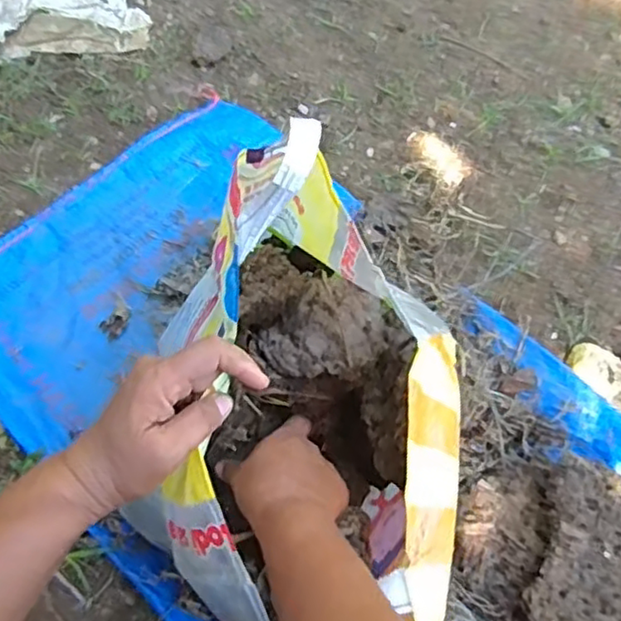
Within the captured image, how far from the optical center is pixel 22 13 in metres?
0.875

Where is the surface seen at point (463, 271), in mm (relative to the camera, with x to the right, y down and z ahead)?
(172, -48, 765)

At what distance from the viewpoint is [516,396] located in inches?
28.20

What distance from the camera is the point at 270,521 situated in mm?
437

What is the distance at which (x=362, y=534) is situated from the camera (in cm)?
52.6

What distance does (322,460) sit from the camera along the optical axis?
52.0cm

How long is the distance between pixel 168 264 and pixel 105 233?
0.290 ft

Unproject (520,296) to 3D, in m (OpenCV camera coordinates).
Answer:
(0.242, -0.019, 0.790)

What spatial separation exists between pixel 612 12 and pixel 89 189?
0.812 metres

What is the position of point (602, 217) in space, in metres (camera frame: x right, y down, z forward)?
(0.362, -0.120, 0.848)

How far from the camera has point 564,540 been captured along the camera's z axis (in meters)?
0.603

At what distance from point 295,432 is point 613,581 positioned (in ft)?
0.980

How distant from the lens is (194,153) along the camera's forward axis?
822mm

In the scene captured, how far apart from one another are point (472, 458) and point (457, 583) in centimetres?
12.7

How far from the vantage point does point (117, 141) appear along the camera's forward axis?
2.752 ft

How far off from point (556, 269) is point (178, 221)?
46.4 centimetres

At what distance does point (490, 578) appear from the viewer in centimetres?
61.4
